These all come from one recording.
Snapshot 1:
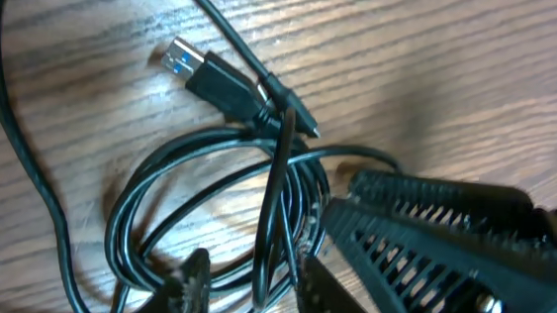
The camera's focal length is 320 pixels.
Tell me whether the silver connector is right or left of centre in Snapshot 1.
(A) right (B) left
(B) left
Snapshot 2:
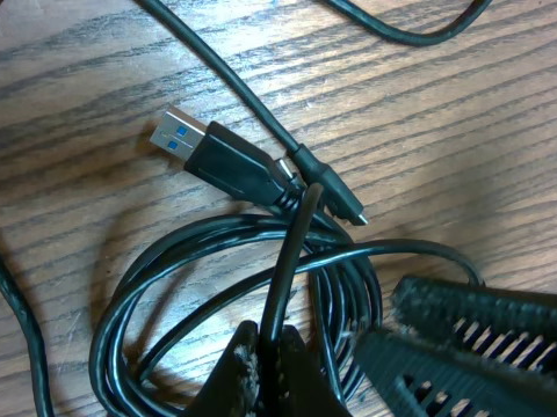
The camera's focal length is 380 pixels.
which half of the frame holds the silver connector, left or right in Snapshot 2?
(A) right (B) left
(B) left
